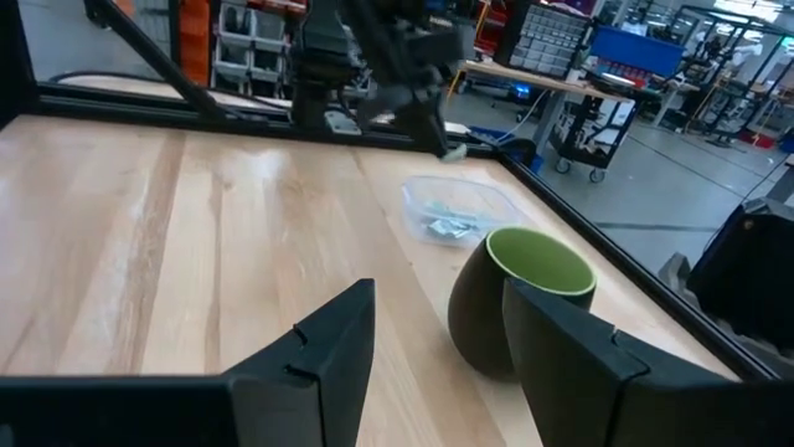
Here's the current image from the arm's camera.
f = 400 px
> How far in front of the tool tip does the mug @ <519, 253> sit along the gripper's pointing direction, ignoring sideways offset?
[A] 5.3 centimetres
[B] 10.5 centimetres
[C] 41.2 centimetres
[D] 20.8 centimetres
[D] 20.8 centimetres
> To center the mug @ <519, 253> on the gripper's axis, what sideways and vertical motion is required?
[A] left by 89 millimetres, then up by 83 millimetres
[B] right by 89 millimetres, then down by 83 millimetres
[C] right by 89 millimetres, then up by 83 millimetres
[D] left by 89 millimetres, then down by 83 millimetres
[B] right by 89 millimetres, then down by 83 millimetres
